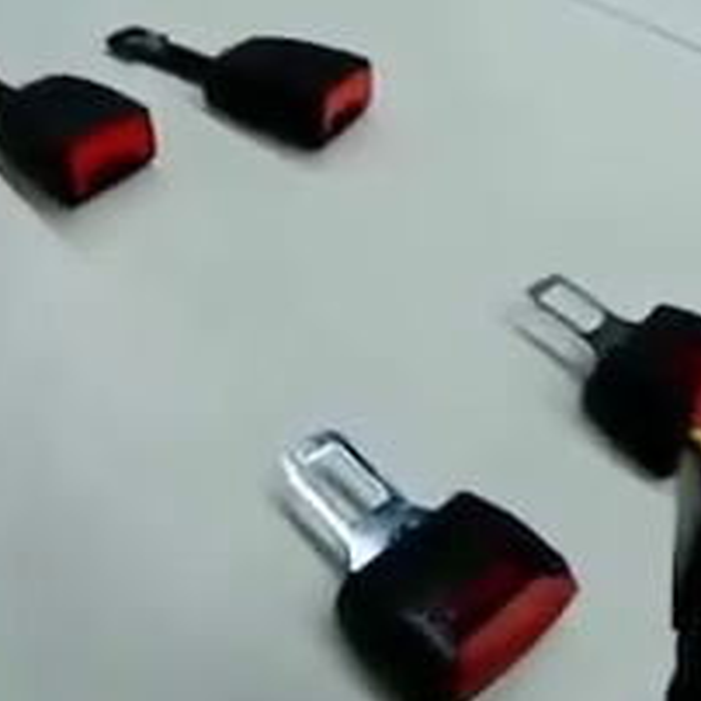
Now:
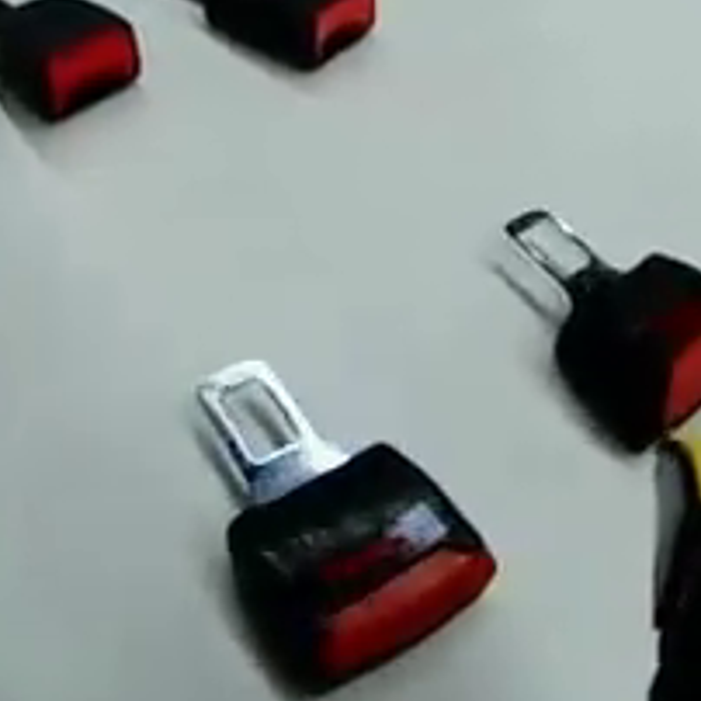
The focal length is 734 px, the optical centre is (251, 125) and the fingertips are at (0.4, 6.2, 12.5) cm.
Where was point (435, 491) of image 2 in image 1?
[523, 529]
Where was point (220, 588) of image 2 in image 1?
[327, 634]
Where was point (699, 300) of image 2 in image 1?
out of view
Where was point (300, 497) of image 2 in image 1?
[403, 547]
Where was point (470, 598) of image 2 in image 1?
[551, 622]
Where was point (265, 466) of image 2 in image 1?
[358, 523]
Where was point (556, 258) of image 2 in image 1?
[575, 316]
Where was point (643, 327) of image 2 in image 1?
[659, 371]
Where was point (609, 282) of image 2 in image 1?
[624, 334]
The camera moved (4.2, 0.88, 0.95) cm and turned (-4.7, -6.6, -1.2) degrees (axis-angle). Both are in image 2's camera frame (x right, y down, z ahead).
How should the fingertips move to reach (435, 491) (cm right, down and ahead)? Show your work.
Match in image 1: (523, 529)
Lens distortion: too large to triangulate
Depth by eye ≈ 14.4 cm
Right of the camera ≈ 4.1 cm
Down from the camera ≈ 8.1 cm
Offset = (right, down, depth) − fingertips = (4.1, 8.1, 14.4) − (0.4, 6.2, 12.5) = (3.7, 1.9, 1.9) cm
Between the fingers? no
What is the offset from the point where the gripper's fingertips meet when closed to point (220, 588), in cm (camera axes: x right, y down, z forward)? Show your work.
Match in image 1: (327, 634)
Lens distortion: too large to triangulate
Depth by eye ≈ 15.3 cm
Right of the camera ≈ -0.8 cm
Down from the camera ≈ 11.3 cm
Offset = (right, down, depth) − fingertips = (-0.8, 11.3, 15.3) − (0.4, 6.2, 12.5) = (-1.2, 5.1, 2.8) cm
Between the fingers? no
